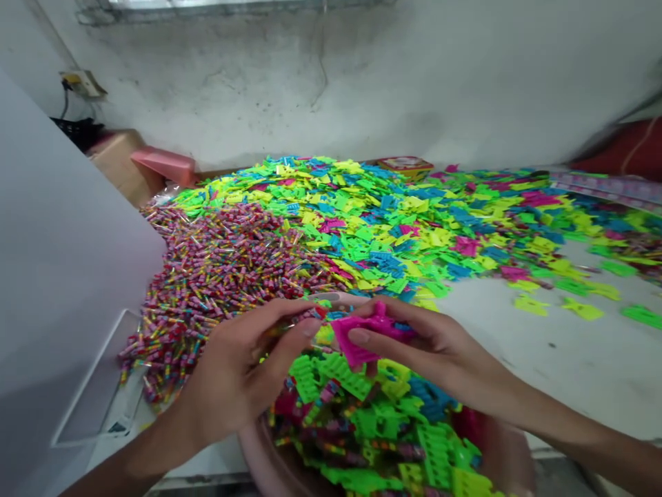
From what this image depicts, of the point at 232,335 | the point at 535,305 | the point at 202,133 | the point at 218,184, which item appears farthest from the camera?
the point at 202,133

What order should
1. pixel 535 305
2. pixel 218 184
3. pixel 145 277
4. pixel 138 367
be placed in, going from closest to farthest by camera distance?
pixel 138 367
pixel 145 277
pixel 535 305
pixel 218 184

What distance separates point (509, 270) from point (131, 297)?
0.953m

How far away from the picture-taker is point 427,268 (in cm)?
67.7

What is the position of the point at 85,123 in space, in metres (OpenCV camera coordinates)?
(-0.859, -0.596, 0.577)

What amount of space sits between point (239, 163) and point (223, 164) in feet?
0.256

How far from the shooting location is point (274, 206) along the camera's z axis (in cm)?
60.7

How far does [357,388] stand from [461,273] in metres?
0.544

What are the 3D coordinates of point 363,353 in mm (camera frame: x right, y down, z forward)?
(25, 117, 195)

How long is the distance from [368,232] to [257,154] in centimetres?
72.1

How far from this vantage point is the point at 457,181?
1.211 m

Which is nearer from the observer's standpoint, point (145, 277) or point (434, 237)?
point (145, 277)

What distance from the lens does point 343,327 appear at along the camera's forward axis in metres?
0.183

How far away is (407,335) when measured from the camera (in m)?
0.198

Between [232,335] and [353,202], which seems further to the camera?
[353,202]

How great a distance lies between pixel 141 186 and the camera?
65.5cm

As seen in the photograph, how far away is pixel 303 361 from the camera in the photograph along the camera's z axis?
0.918 ft

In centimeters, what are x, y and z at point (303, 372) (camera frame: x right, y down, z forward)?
(-3.6, 20.1, 26.7)

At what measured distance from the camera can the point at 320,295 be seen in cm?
42.6

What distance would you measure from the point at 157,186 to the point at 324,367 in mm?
1066

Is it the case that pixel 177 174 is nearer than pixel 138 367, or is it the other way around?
pixel 138 367

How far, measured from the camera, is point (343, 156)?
1062 millimetres

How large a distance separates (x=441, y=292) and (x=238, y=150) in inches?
40.76
